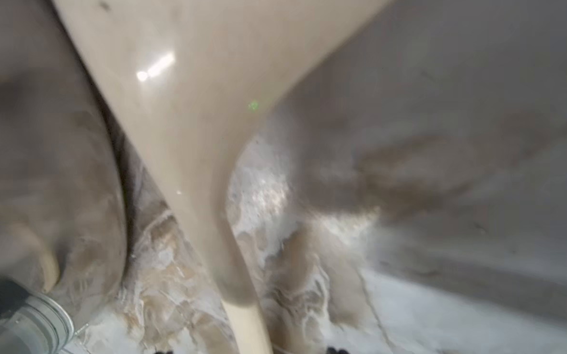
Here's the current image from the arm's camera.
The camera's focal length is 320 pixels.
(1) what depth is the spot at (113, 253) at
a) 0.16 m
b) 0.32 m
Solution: a)
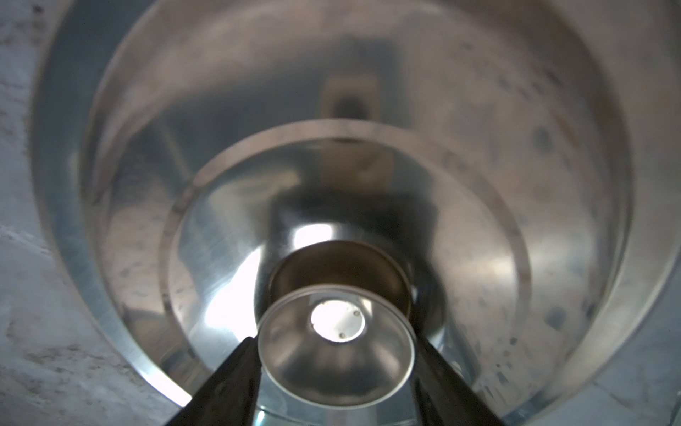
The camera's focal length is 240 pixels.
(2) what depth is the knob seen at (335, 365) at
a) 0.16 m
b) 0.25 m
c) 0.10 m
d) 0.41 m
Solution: c)
